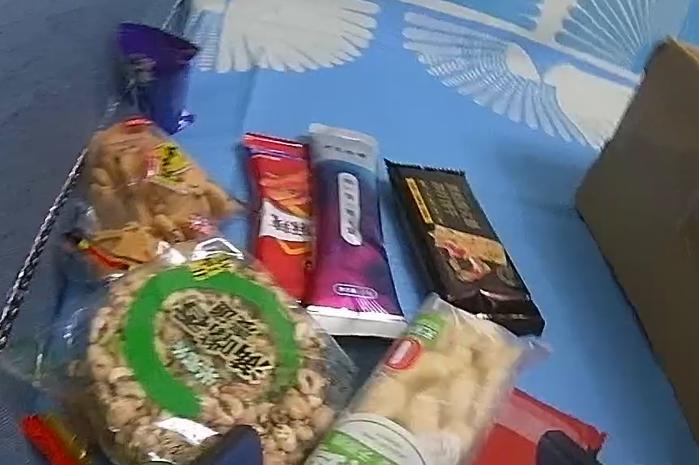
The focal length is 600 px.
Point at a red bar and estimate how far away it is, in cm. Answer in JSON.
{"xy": [284, 218], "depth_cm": 26.8}
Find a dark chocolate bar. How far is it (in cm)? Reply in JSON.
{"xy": [462, 251], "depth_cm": 28.0}
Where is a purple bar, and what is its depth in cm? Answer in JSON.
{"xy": [353, 234], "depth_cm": 25.6}
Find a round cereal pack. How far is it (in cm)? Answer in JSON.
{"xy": [203, 355], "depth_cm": 17.1}
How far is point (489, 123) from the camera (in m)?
0.442
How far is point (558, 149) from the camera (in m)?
0.444
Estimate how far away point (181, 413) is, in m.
0.156
